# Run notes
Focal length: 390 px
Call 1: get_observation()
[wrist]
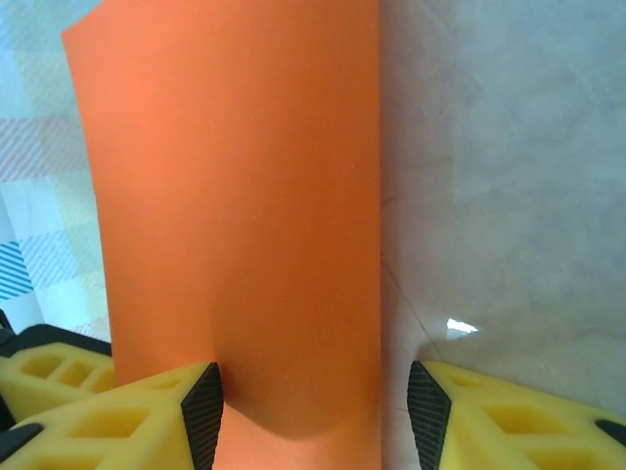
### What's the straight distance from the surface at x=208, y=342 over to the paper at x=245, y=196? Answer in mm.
About 40 millimeters apart.

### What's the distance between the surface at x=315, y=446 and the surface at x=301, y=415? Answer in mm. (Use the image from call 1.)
Best guess: 9 millimeters.

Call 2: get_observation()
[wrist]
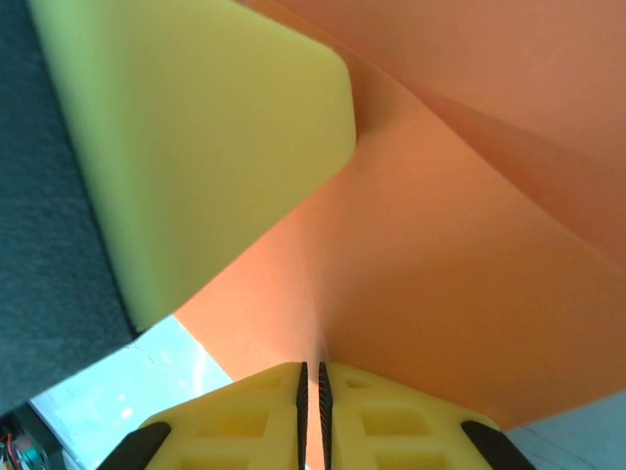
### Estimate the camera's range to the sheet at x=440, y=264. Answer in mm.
The camera is 69 millimeters from the sheet at x=440, y=264.

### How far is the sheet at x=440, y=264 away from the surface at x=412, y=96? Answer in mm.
30 millimeters

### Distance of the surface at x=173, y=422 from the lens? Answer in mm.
Depth: 64 millimeters.

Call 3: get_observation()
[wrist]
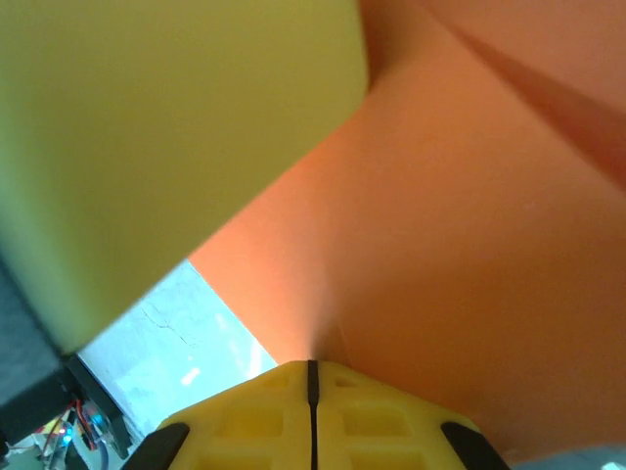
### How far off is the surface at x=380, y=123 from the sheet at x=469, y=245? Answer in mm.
About 22 millimeters, straight-line.

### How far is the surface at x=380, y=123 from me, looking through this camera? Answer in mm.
Close to 56 millimeters.

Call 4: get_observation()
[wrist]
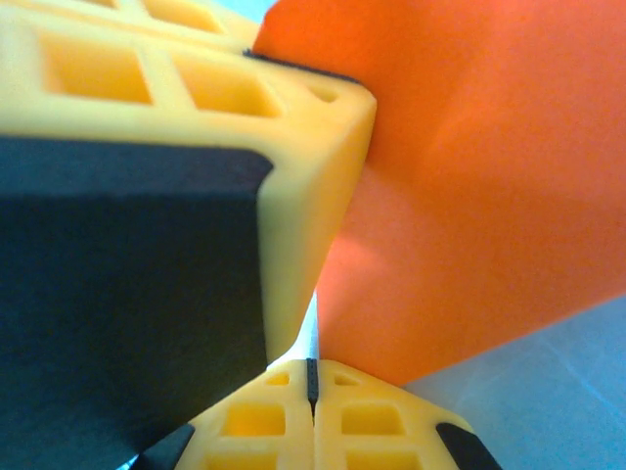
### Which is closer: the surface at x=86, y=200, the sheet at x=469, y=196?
The surface at x=86, y=200 is nearer.

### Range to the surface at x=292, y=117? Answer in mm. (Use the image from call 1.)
Somewhere near 76 millimeters.

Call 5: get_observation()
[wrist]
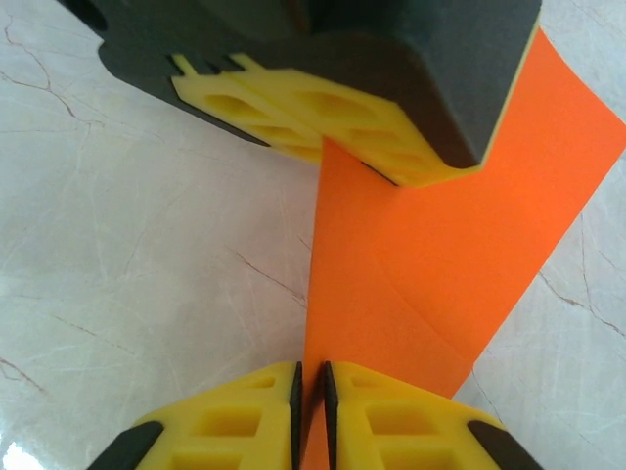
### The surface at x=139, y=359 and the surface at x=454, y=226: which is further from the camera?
That would be the surface at x=454, y=226.

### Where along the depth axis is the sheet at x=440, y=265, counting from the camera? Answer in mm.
Estimated at 132 millimeters.

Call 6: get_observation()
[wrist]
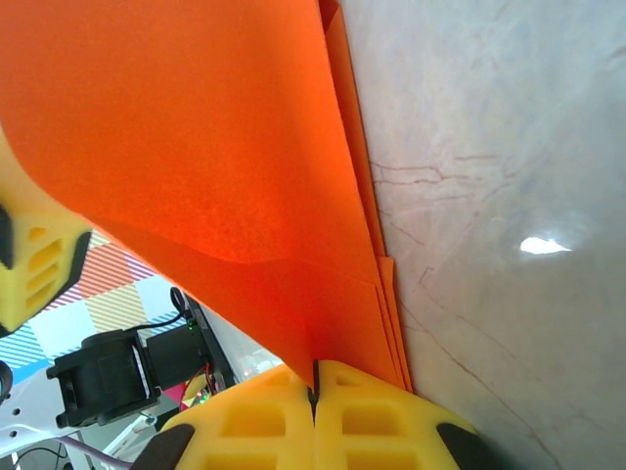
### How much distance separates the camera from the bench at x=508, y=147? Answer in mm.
It's 42 millimeters away.

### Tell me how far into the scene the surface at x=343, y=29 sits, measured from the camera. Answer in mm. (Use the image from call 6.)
Somewhere near 60 millimeters.

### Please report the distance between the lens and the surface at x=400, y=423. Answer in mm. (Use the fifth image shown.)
Approximately 71 millimeters.

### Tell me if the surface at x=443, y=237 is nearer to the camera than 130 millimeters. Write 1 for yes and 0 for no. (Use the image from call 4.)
1

